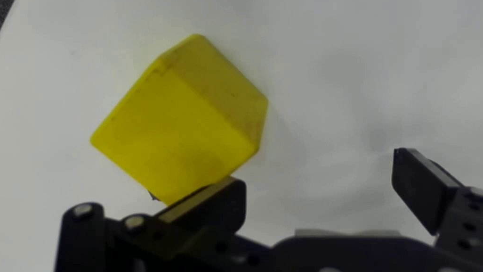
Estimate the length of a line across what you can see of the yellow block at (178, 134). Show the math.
Real span ≈ 6.8 cm
Edge pixels: (135, 179), (240, 72)
Span in the image = √((240 - 135)² + (179 - 72)²) = 150 px
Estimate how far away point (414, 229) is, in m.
0.182
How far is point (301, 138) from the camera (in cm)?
16.9
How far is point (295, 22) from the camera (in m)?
0.146
